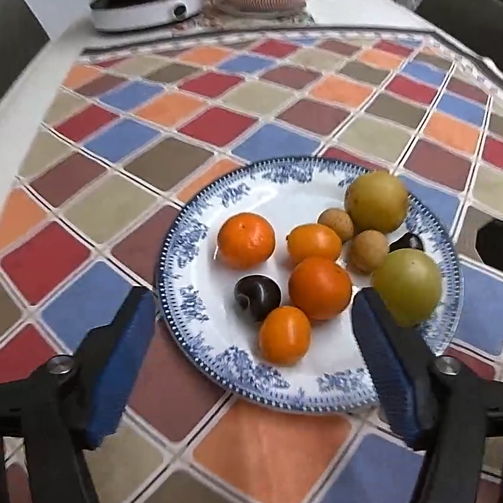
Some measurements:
1. How much jaw opening does the smaller orange at <285, 331> require? Use a full sentence.
The smaller orange at <285, 331> has a width of 0.030 m.
2. How much jaw opening does the smooth orange at <318, 285> require? Use a full sentence.
The smooth orange at <318, 285> has a width of 0.038 m.
3. Camera distance of the smaller orange at <285, 331>? Use a full sentence.
From the lens, the smaller orange at <285, 331> is about 0.198 m away.
4. From the camera's point of view, is the blue-and-white patterned plate at <288, 190> or the smooth orange at <318, 285> farther away? Use a full sentence.
Seen from the camera, of the smooth orange at <318, 285> and the blue-and-white patterned plate at <288, 190> the further one is the blue-and-white patterned plate.
